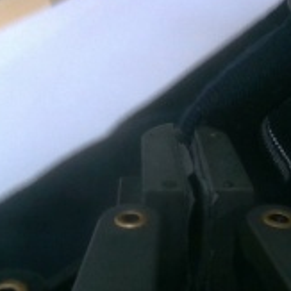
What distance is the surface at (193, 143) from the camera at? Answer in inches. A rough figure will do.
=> 5
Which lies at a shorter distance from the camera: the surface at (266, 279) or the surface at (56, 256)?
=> surface at (266, 279)
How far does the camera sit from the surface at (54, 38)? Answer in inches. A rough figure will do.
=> 16
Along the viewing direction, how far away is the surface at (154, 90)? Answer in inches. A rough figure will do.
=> 14
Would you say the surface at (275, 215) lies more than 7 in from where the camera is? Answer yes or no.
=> no
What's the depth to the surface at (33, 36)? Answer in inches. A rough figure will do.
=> 16
